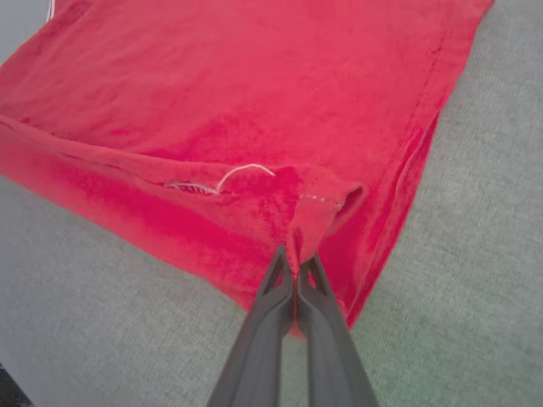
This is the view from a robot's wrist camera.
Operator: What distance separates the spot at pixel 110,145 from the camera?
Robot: 192 millimetres
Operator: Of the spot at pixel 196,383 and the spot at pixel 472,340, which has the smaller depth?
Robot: the spot at pixel 472,340
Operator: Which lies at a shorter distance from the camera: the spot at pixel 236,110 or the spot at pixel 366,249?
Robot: the spot at pixel 366,249
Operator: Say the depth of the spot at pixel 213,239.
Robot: 151 millimetres
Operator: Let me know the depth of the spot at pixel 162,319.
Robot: 157 millimetres
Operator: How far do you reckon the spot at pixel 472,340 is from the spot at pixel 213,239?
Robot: 132 millimetres
